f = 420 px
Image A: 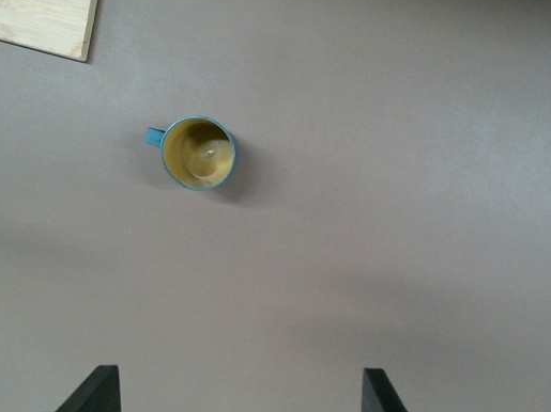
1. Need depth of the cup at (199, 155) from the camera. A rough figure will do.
The cup at (199, 155) sits about 56 centimeters away.
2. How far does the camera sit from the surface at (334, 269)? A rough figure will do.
I'd say 58 centimeters.
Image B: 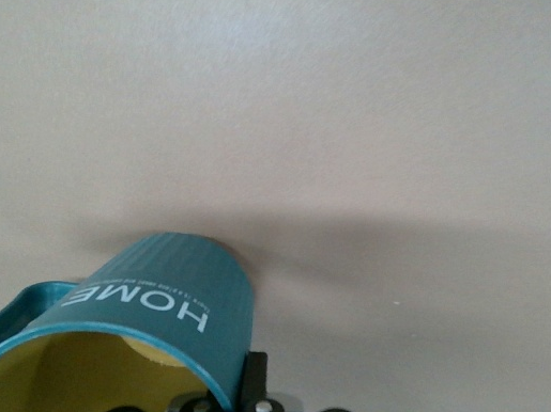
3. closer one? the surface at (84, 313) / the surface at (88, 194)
That would be the surface at (84, 313).
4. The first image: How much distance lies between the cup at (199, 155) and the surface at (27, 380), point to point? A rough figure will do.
About 43 centimeters apart.
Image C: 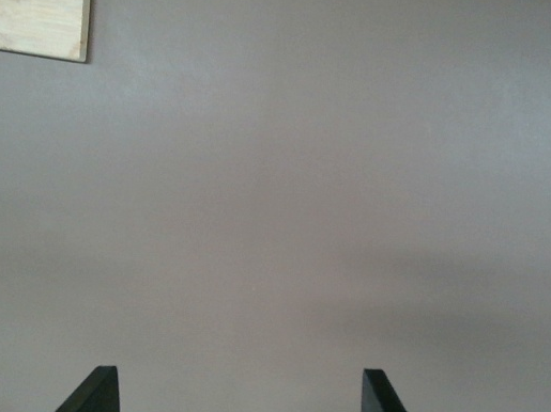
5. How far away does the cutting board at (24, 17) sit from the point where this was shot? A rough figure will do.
That's 53 centimeters.
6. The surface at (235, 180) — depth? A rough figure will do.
It's 55 centimeters away.
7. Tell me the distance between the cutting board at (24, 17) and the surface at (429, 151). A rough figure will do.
Close to 54 centimeters.
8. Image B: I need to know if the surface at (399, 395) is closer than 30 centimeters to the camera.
yes
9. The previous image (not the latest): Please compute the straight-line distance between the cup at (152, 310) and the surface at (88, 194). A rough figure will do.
Approximately 11 centimeters.
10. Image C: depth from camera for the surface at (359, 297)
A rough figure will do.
57 centimeters, roughly.
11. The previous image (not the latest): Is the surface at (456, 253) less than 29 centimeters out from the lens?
yes
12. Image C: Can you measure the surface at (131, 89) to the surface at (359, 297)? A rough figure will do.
My estimate is 41 centimeters.
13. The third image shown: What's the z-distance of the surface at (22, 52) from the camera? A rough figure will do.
It's roughly 54 centimeters from the lens.
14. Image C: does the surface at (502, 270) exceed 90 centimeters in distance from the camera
no
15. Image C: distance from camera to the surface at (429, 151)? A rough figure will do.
The depth is 54 centimeters.
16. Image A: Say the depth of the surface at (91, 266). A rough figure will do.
58 centimeters or so.
